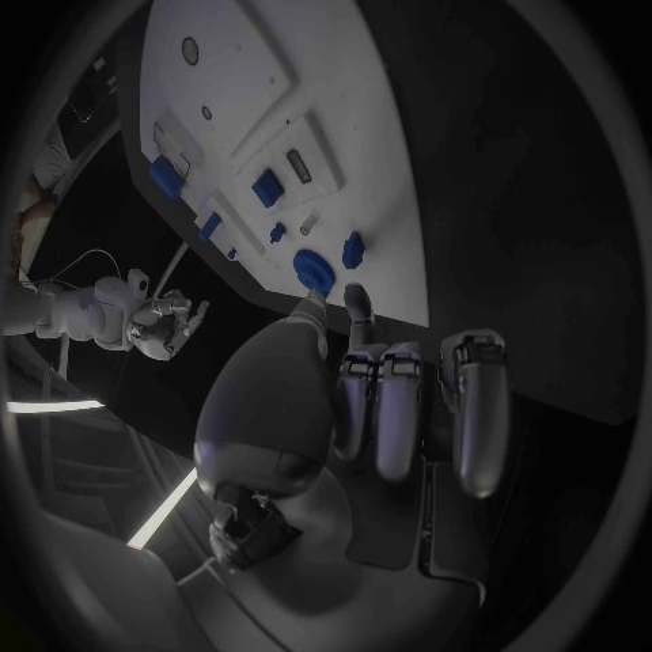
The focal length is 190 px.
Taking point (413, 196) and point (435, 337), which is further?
point (435, 337)

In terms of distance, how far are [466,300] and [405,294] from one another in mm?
71

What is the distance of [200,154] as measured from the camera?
146mm

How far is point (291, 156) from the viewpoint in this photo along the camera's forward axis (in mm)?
118

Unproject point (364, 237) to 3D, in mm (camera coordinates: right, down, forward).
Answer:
(34, -68, 164)

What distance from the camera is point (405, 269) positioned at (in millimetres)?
171

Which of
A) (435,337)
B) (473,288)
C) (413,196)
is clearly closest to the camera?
(413,196)

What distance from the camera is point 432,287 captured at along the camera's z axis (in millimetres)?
178

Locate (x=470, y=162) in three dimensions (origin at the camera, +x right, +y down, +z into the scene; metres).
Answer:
(0.089, -0.083, 0.076)

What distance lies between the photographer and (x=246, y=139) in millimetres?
114

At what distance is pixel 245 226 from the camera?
23.7 centimetres

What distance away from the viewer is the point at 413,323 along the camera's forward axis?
0.239 metres

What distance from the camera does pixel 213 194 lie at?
197mm

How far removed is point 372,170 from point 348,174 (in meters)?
0.020

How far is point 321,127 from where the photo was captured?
9.9cm

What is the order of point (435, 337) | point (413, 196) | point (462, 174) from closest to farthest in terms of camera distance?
point (462, 174), point (413, 196), point (435, 337)

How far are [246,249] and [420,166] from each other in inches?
10.54

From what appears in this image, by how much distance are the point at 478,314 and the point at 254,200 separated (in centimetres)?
28.0

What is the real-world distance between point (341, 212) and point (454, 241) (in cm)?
10.1

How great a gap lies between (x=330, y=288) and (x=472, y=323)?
18.9 centimetres

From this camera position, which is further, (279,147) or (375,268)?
(375,268)

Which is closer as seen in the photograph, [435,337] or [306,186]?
[306,186]

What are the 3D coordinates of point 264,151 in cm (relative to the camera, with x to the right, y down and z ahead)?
(-5.5, -11.9, 12.3)
